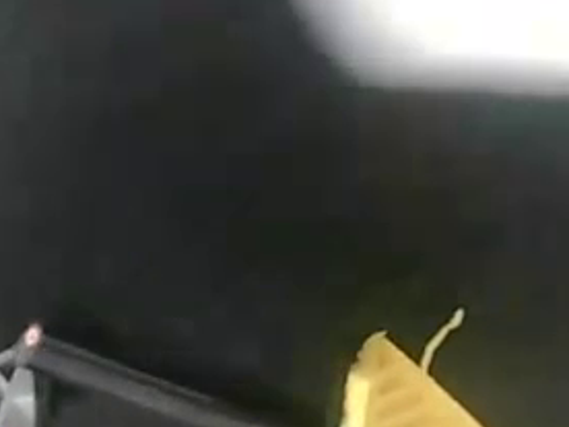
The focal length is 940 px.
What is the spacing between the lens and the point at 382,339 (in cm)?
11.8

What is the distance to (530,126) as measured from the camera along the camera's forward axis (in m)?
0.102

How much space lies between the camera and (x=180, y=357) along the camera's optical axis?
117 mm

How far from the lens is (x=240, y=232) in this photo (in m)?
0.106

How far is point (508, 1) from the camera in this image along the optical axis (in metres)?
0.094

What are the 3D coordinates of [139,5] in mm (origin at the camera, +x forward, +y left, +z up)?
(88, 14, 20)

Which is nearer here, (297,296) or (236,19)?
(236,19)

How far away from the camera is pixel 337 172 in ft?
0.338

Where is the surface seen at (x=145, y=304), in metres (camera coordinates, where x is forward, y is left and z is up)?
(0.111, 0.016, -0.011)

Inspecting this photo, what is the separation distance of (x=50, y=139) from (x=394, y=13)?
3.6cm

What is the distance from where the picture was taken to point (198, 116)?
9.6cm

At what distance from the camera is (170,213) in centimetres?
10.3

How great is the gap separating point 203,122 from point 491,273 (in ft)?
0.131

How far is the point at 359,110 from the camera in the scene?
0.322ft

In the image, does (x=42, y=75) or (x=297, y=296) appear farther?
(x=297, y=296)

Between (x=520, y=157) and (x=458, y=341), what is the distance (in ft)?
0.089

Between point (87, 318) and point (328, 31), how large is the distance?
0.147 feet

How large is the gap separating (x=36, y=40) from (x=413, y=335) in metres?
0.059

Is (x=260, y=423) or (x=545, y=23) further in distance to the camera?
(x=260, y=423)

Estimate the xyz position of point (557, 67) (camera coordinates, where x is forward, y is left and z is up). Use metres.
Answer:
(0.098, -0.026, 0.014)

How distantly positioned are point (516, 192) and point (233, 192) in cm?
3.1
